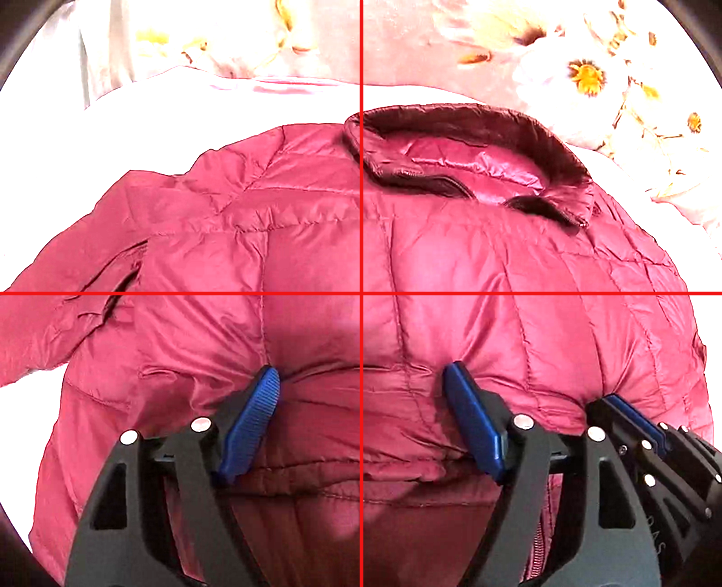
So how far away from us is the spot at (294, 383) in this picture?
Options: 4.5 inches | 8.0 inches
4.5 inches
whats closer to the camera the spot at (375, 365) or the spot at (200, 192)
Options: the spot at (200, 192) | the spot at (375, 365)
the spot at (375, 365)
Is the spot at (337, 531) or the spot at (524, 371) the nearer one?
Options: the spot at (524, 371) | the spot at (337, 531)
the spot at (337, 531)
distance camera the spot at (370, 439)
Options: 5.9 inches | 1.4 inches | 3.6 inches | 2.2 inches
3.6 inches
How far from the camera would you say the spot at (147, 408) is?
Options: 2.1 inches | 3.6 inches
3.6 inches
